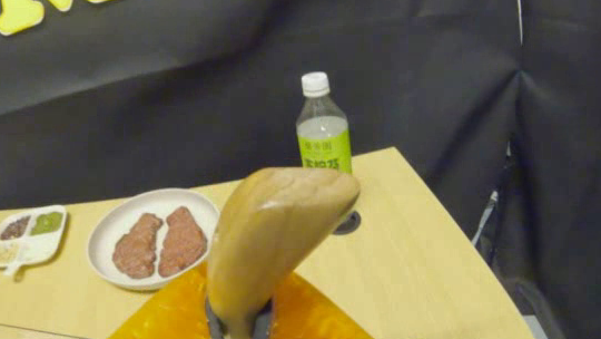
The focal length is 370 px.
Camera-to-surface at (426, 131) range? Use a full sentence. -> Looking through the camera, the surface at (426, 131) is about 31.1 inches away.
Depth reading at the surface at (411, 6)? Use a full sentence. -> In this image, the depth of the surface at (411, 6) is roughly 25.0 inches.
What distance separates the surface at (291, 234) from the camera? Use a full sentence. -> The distance from the camera to the surface at (291, 234) is 3.7 inches.
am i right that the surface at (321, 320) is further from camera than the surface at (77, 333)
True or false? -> false
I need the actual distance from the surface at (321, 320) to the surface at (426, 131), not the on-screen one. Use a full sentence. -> The straight-line distance between the surface at (321, 320) and the surface at (426, 131) is 29.7 inches.
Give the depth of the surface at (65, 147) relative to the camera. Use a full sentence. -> The camera sees the surface at (65, 147) at a depth of 24.8 inches.
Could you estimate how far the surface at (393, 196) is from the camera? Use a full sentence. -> The distance between the lens and the surface at (393, 196) is 20.5 inches.
